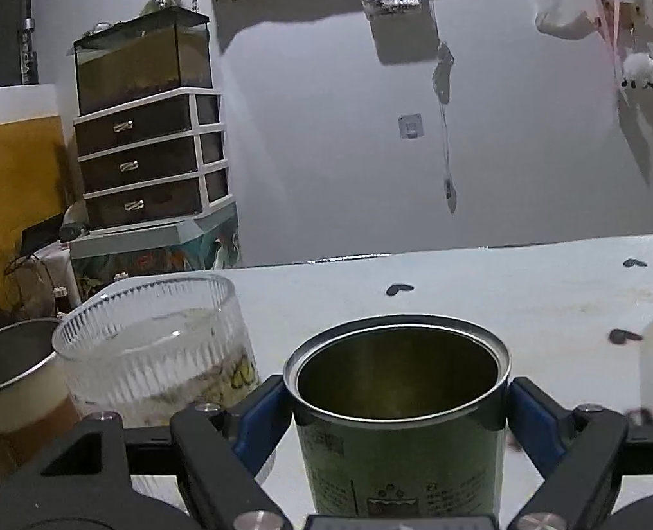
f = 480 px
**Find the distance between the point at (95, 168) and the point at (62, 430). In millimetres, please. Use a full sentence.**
Measured in 3D, the distance from the point at (95, 168) to the point at (62, 430) is 963 millimetres.

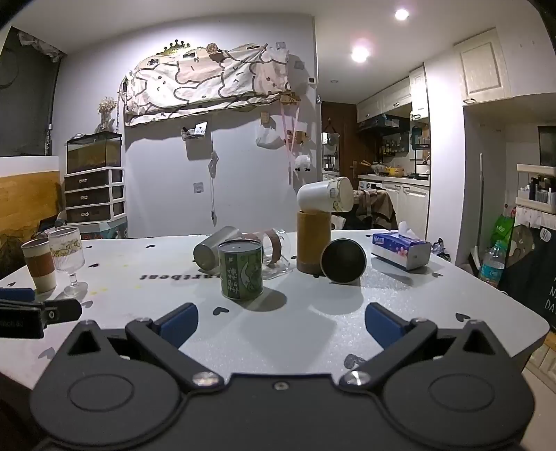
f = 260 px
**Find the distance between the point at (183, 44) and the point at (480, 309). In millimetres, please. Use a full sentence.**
Measured in 3D, the distance from the point at (183, 44) to the point at (480, 309) is 1673 millimetres.

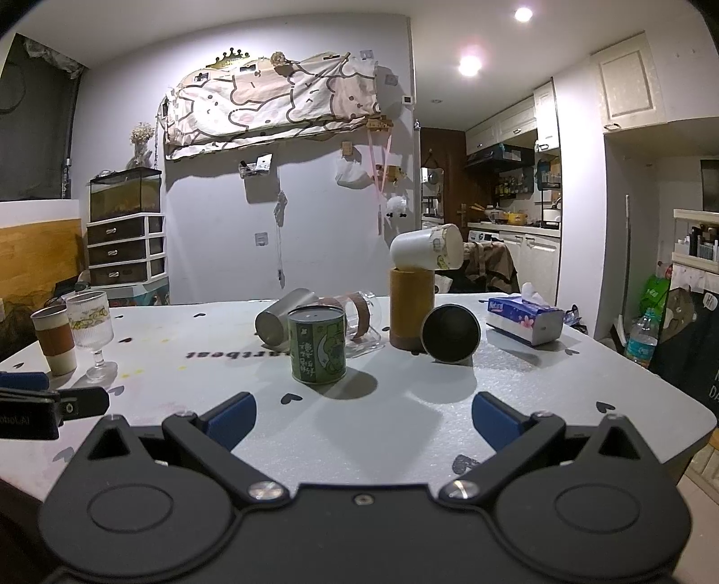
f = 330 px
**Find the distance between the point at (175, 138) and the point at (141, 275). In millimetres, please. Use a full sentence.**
Measured in 3D, the distance from the point at (175, 138) to the point at (141, 275) is 588 millimetres.

